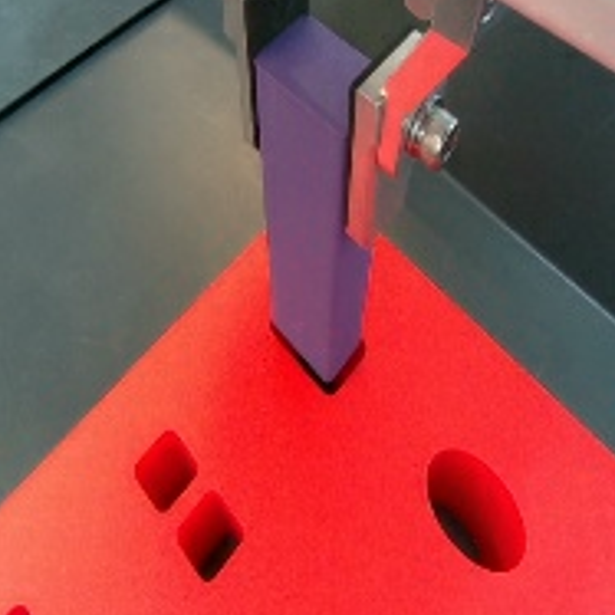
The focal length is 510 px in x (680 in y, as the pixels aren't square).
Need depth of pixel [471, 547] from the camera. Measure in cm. 22.2 centimeters
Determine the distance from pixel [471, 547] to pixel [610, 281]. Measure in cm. 13.1 centimeters
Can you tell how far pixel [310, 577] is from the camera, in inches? 6.9 inches
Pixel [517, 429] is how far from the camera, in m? 0.196 meters
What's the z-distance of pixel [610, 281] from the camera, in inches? 10.6 inches
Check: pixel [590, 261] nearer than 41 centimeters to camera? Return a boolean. true
